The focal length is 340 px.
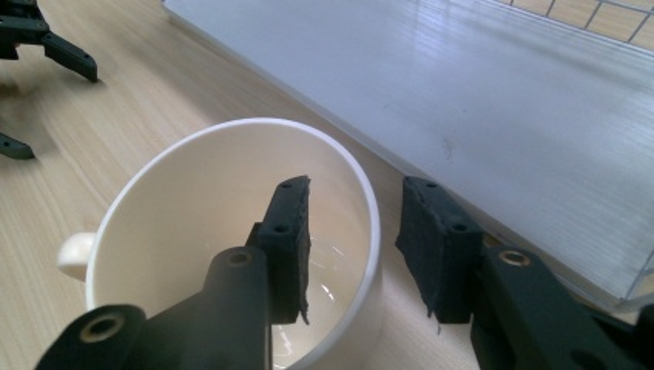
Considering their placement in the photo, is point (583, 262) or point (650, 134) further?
point (650, 134)

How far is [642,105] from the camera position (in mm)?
182

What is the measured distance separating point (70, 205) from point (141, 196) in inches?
5.96

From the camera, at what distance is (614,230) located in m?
0.150

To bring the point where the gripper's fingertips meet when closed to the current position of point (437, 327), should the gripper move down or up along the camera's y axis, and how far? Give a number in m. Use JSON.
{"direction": "down", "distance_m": 0.057}

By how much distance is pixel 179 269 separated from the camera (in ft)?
0.377

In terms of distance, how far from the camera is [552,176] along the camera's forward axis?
167 millimetres

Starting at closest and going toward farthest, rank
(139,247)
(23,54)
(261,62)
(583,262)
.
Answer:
(139,247) < (583,262) < (261,62) < (23,54)

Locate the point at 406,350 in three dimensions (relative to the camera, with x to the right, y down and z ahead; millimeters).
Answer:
(37, 75, 151)

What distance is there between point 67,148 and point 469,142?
280 mm

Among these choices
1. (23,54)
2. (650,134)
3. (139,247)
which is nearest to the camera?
(139,247)

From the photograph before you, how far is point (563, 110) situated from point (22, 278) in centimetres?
32.9

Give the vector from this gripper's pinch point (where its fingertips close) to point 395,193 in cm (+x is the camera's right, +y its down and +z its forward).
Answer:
(3.1, -0.4, 7.9)

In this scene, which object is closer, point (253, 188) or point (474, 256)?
point (474, 256)

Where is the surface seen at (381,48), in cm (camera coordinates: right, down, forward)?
(4.0, -9.7, 23.5)

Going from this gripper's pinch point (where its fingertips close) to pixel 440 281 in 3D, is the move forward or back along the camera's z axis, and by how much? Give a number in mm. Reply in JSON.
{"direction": "back", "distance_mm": 35}

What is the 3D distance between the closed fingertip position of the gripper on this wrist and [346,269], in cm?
7.0

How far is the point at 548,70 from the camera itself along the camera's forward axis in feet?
0.670

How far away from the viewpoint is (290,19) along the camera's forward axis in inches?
10.57

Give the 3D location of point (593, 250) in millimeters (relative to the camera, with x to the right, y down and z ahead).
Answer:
(118, 29, 146)

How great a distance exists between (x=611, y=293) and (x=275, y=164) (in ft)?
0.484

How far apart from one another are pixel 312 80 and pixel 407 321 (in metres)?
0.160

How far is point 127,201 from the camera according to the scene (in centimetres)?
10.8

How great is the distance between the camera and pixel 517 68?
208mm

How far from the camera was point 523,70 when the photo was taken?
207 mm

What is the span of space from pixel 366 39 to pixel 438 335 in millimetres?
198

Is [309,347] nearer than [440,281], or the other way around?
[440,281]
